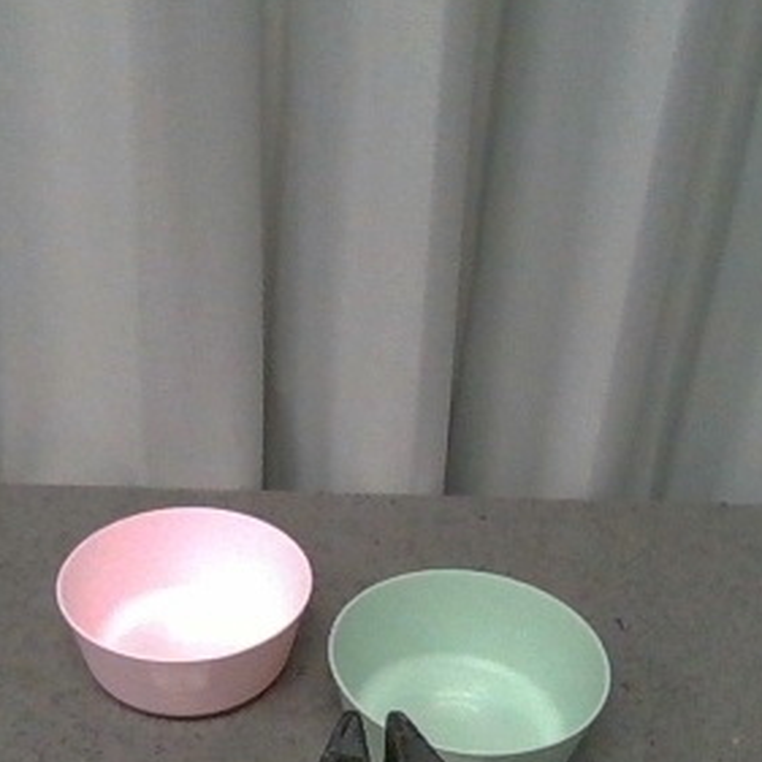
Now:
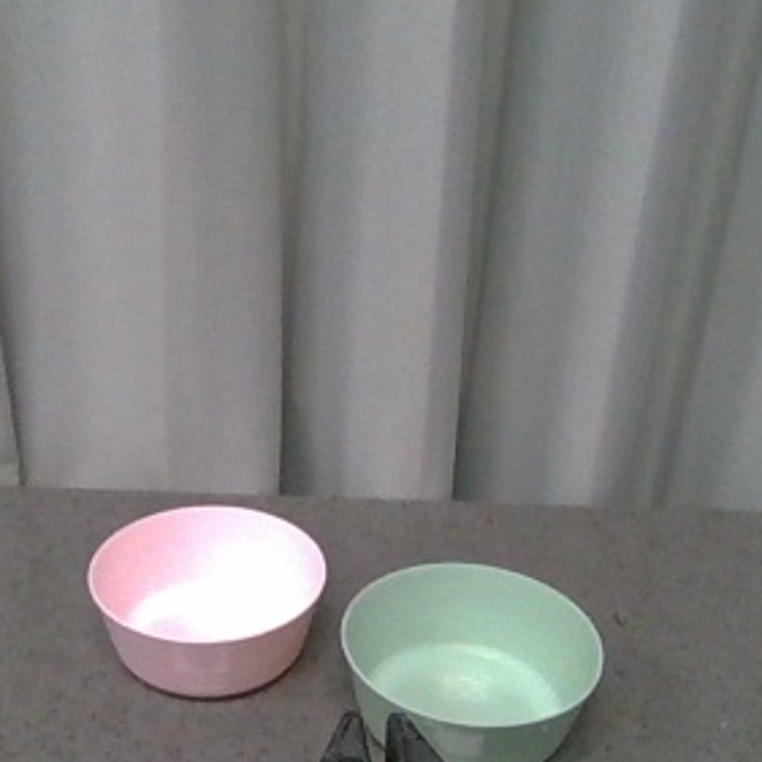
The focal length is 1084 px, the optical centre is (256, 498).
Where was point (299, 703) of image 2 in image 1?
[283, 722]
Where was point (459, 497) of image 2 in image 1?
[452, 491]
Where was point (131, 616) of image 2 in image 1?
[102, 632]
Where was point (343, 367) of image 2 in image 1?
[328, 355]
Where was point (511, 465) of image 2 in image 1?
[505, 456]
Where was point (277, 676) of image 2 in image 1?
[260, 692]
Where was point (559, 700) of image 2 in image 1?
[563, 719]
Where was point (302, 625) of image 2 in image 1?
[286, 638]
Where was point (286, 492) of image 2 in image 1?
[269, 486]
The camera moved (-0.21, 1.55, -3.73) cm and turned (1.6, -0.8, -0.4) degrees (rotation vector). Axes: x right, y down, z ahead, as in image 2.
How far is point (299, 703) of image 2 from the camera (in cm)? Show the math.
Match in image 1: (283, 722)
Lens distortion: small
Corrected for the turn = (283, 722) rotated by (-1.6, 0.8, 0.4) degrees = (297, 754)
Disparity in y = 754 - 703 = 51 px
Pixels from centre = 754 - 498 = 256 px
Depth = (focal length × move down - pixels from centre × move ahead) / disparity = (1084 × 1.55 - 256 × (-3.73)) / 51 = (1680.2 - (-954.88)) / 51 = 2635.08 / 51 = 51.7 cm
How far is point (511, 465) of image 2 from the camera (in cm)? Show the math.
Match in image 1: (505, 456)
Lens distortion: small
Corrected for the turn = (505, 456) rotated by (-1.6, 0.8, 0.4) degrees = (521, 488)
Disparity in y = 488 - 465 = 23 px
Pixels from centre = 488 - 498 = -10 px
Depth = (focal length × move down - pixels from centre × move ahead) / disparity = (1084 × 1.55 - (-10) × (-3.73)) / 23 = (1680.2 - 37.3) / 23 = 1642.9 / 23 = 71.4 cm
